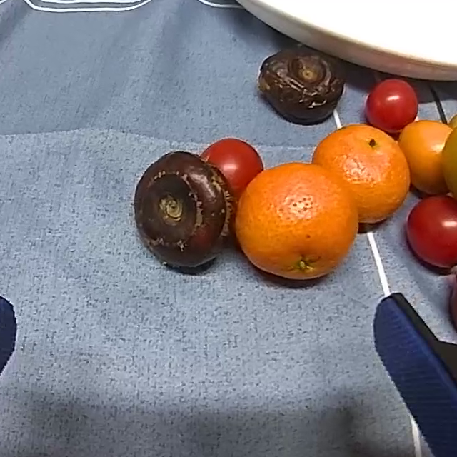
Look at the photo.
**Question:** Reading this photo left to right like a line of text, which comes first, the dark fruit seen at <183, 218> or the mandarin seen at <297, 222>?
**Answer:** the dark fruit

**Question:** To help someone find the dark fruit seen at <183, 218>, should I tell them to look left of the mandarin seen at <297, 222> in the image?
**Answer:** yes

